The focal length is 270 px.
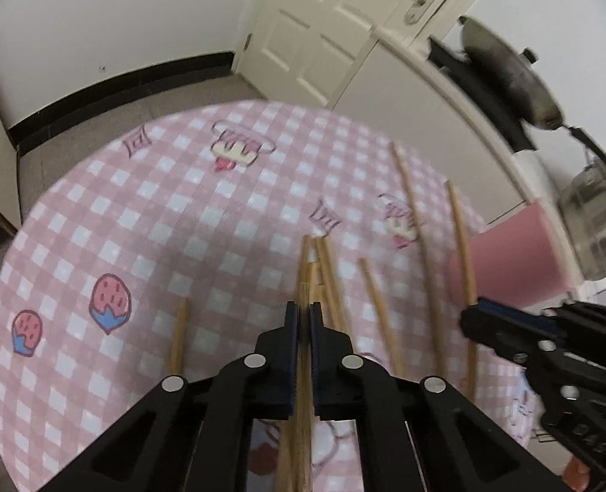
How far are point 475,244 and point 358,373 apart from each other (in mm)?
194

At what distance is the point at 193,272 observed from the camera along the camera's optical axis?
141mm

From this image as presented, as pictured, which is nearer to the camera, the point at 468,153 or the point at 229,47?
the point at 468,153

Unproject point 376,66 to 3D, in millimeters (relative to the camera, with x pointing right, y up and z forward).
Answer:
(133, 327, 391)

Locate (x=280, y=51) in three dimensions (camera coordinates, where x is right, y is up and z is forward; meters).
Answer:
(-0.115, 0.973, 1.072)

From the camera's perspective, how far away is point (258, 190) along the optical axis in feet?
0.59

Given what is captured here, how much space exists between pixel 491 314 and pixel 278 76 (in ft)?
4.67

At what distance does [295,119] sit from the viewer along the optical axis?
0.23 metres

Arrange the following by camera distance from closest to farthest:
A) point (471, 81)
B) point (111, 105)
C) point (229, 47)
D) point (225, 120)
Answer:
point (225, 120), point (471, 81), point (111, 105), point (229, 47)

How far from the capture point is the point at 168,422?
0.162 feet

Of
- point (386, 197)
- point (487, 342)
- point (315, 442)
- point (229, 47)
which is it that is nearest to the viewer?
point (487, 342)

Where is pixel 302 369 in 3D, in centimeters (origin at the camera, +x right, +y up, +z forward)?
(0.0, -6.6, 13.1)

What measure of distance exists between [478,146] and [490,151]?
0.85 inches

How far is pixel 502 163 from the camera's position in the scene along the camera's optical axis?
323 millimetres

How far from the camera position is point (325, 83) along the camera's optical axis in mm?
1020

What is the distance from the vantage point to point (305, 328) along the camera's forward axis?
0.13m

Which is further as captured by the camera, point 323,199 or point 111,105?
point 111,105

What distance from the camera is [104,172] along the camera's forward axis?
0.14m

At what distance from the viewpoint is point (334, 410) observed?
0.07 metres

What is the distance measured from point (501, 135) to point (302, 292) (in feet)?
1.51

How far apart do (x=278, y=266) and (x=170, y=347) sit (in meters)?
0.08

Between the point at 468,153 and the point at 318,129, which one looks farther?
the point at 468,153

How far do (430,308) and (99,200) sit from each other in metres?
0.26
